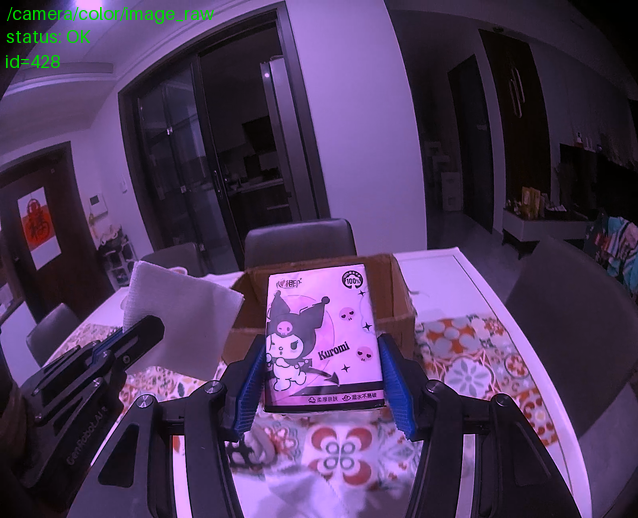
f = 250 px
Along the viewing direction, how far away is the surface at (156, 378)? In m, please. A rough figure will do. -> Approximately 0.4 m.
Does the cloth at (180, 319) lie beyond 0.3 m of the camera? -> No.
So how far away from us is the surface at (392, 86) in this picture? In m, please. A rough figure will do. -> Looks like 1.0 m.
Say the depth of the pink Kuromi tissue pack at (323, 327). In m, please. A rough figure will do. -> The pink Kuromi tissue pack at (323, 327) sits about 0.1 m away.
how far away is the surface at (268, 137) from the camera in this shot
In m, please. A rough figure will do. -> The depth is 3.2 m.
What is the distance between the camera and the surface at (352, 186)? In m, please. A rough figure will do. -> It's about 1.4 m away.
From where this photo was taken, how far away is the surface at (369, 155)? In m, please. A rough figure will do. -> I'd say 1.3 m.
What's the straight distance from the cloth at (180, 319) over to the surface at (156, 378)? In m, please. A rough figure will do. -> 0.4 m
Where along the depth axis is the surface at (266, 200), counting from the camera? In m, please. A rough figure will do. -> It's about 3.4 m away.
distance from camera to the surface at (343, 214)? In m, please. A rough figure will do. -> Roughly 1.5 m from the viewpoint.
